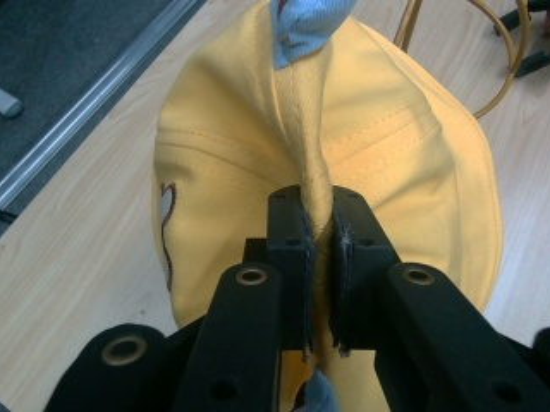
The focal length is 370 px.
<question>What depth does the camera see pixel (86, 236) at?
(a) 0.662 metres (b) 0.432 metres</question>
<answer>b</answer>
<question>Of pixel (146, 261) and the hat at (378, 145), which has the smaller depth?
(a) pixel (146, 261) (b) the hat at (378, 145)</question>
<answer>b</answer>
<question>How much greater is the camera distance to pixel (69, 239) than to pixel (449, 194)?
(a) 0.283 metres (b) 0.102 metres (c) 0.170 metres (d) 0.061 metres</question>
<answer>a</answer>
<question>how far pixel (69, 239) from the hat at (378, 145)
(a) 0.409 metres (b) 0.196 metres</question>
<answer>a</answer>
<question>Based on this photo, what's the distance between pixel (146, 261) and pixel (116, 83)?
(a) 0.225 metres (b) 2.365 metres (c) 1.080 metres (d) 0.493 metres</question>
<answer>c</answer>
<question>Say whether pixel (116, 83) is located less than 3 metres from the camera that shot this.
(a) Yes (b) No</question>
<answer>a</answer>
<question>Using depth, how far is pixel (90, 84) from pixel (449, 194)?
(a) 0.681 metres (b) 0.158 metres (c) 1.412 metres (d) 0.328 metres</question>
<answer>c</answer>
